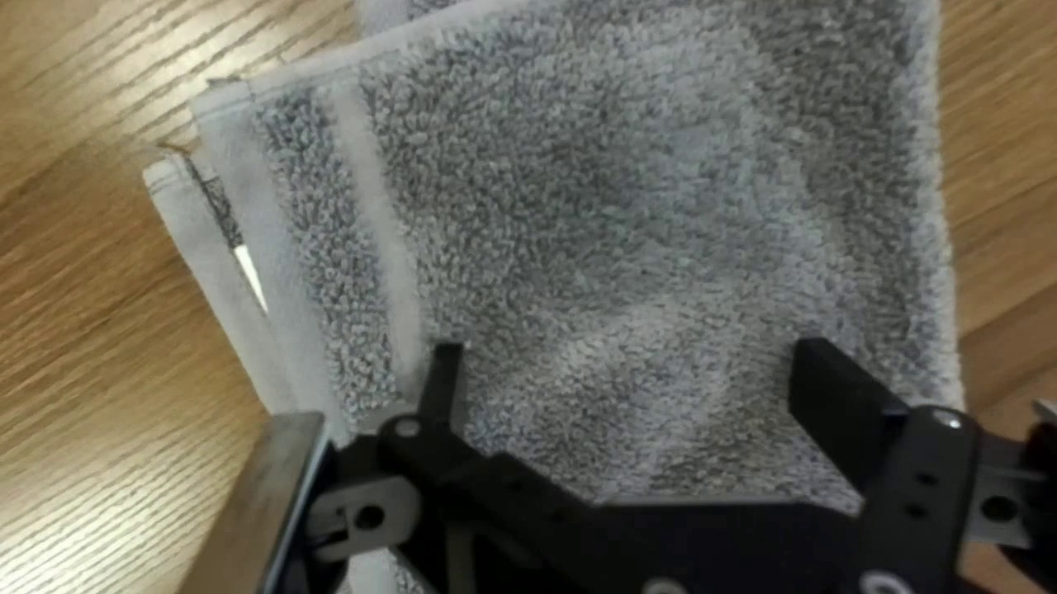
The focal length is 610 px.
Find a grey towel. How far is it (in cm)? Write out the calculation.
Position in the image: (604, 188)
Edges: (253, 255), (949, 255)
Apparent size = 949 - 253 = 696 px
True size: about 18.6 cm
Distance from the camera = focal length * true size / apparent size = 610 * 18.6 / 696 = 16.3 cm
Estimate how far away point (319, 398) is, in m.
0.18
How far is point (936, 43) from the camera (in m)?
0.15
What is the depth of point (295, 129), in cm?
15.1
